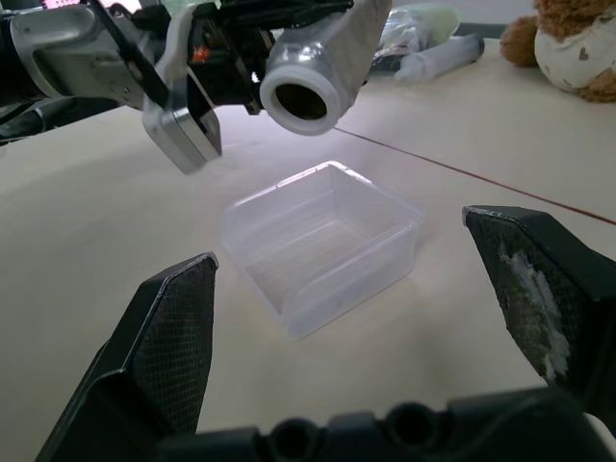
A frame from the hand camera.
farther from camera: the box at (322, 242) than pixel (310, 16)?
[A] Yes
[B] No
[A] Yes
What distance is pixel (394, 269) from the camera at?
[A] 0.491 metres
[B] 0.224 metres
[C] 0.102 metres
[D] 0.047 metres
[B] 0.224 metres
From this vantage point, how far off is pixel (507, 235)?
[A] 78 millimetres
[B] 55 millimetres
[A] 78 millimetres
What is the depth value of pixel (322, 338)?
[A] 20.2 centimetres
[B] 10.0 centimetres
[A] 20.2 centimetres
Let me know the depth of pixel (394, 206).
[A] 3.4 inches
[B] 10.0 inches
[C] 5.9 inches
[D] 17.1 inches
[B] 10.0 inches
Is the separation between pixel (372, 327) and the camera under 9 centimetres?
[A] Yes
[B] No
[B] No
